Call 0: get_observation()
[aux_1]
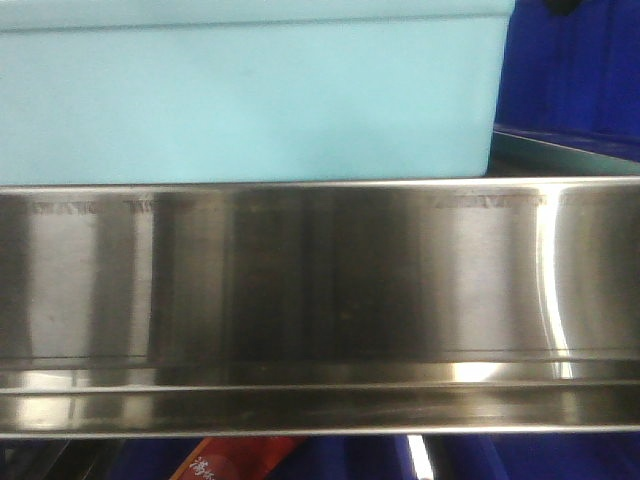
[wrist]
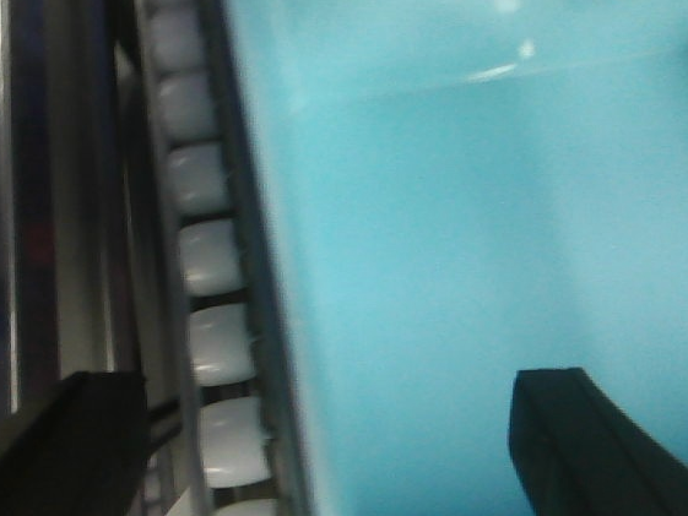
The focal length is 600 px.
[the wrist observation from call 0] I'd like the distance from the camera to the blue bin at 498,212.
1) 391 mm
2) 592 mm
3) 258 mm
3
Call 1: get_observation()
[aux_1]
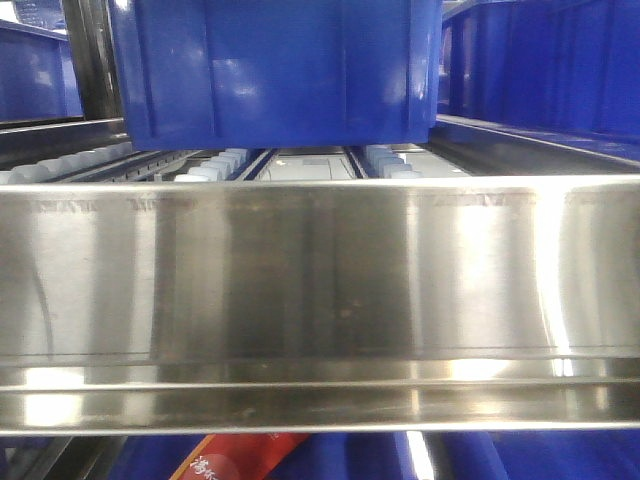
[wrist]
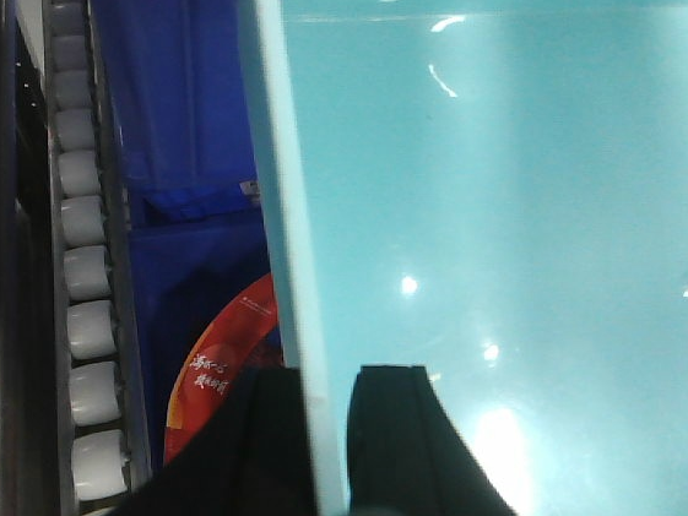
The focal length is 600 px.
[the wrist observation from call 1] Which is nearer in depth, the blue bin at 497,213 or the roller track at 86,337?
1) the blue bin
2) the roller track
1
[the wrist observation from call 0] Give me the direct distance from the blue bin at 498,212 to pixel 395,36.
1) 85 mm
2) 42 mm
1
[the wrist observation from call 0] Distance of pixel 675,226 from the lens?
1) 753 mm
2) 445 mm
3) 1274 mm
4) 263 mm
4
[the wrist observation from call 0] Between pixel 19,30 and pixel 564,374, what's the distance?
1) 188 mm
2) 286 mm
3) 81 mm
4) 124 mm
2
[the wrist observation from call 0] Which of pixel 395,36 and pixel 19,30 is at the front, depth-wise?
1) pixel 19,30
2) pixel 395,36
2
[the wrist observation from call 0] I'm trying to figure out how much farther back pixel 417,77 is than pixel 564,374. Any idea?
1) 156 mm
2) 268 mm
1
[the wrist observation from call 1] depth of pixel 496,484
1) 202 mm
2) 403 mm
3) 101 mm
1
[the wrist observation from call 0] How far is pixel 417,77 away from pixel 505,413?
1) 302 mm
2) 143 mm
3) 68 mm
2
